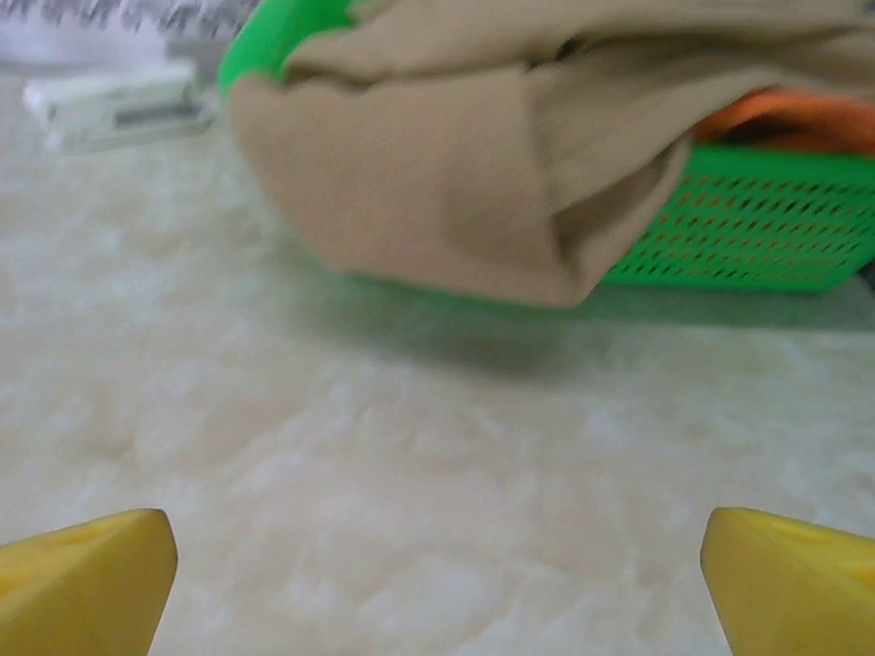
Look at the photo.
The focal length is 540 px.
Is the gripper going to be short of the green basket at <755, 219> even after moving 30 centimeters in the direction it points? No
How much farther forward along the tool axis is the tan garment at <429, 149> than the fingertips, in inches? The tan garment at <429, 149>: 4.5 inches.
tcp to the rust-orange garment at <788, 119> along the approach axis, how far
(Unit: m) The rust-orange garment at <788, 119>: 0.142 meters.
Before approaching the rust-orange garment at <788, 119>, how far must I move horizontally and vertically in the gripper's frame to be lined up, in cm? Move the gripper 13.0 centimeters right and 5.8 centimeters up.
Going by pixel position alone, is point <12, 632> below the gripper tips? Yes.
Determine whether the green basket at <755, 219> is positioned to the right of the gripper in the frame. Yes
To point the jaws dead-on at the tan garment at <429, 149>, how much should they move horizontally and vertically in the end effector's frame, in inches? To line the gripper up with the tan garment at <429, 149> in its own frame, it should move 0.1 inches left and 2.0 inches up.
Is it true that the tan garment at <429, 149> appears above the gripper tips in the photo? Yes.
